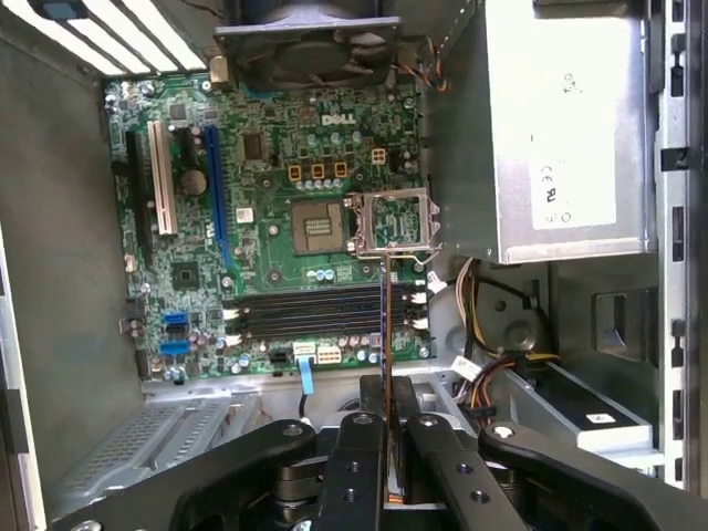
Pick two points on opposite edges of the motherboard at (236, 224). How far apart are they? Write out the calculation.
Actual span ~ 24.4 cm
Edges: (123, 232), (428, 211)
Span in pixels = sqrt((428 - 123)**2 + (232 - 211)**2) = 306 px
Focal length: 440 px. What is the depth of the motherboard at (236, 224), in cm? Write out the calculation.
Depth = focal length * actual span / span in pixels = 440 * 24.4 / 306 = 35.1 cm
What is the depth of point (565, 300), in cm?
35.2
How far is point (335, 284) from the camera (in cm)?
36.1
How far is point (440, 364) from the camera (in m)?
0.381
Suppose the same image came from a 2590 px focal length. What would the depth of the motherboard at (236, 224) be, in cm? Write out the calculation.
Depth = focal length * actual span / span in pixels = 2590 * 24.4 / 306 = 206.5 cm
